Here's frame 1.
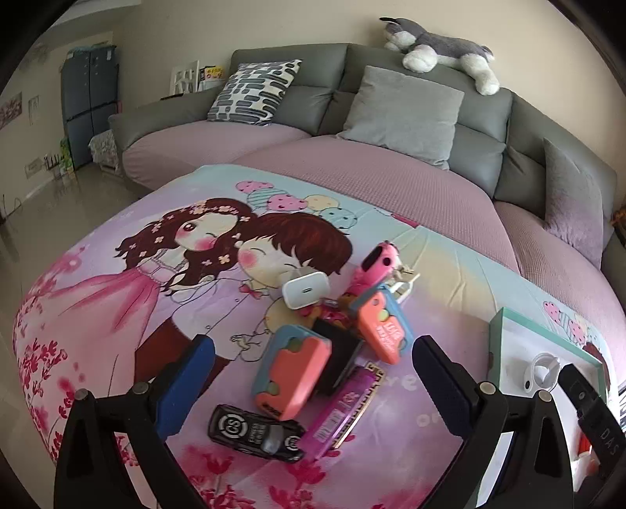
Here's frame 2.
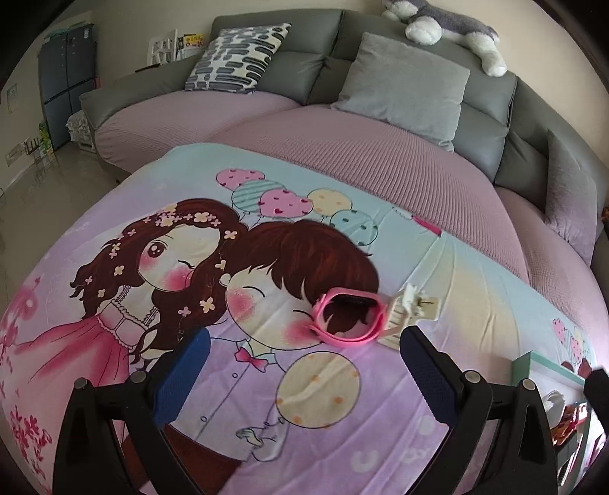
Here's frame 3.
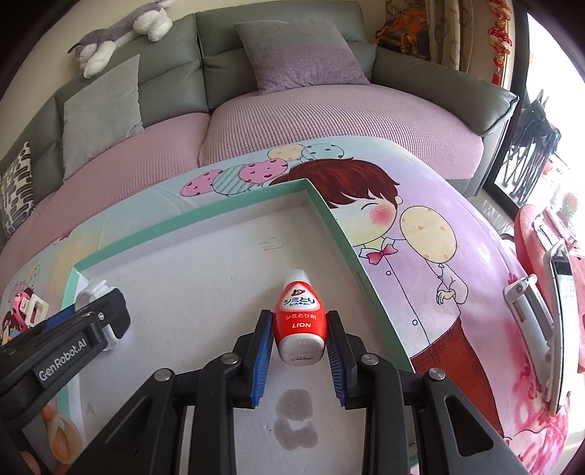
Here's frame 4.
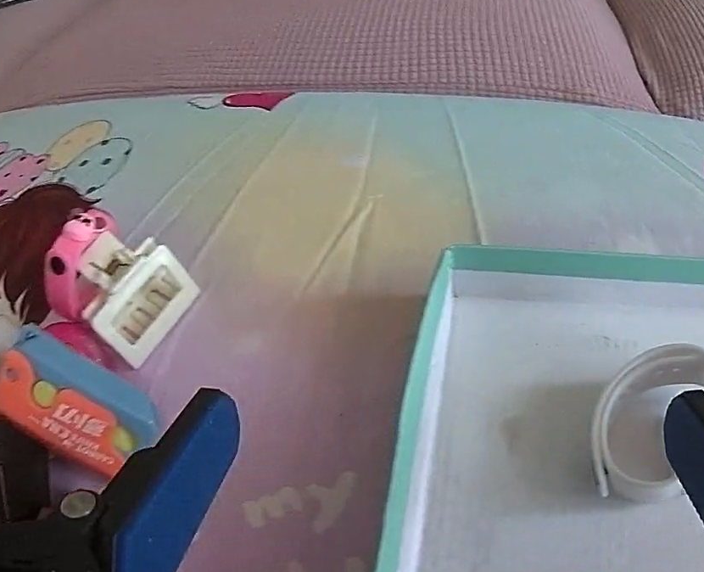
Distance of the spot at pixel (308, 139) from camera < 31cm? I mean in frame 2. No.
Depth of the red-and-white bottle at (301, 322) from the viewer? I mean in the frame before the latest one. 10.4cm.
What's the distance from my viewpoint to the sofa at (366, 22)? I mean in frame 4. 42.2cm.
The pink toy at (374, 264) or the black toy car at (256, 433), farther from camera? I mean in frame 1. The pink toy.
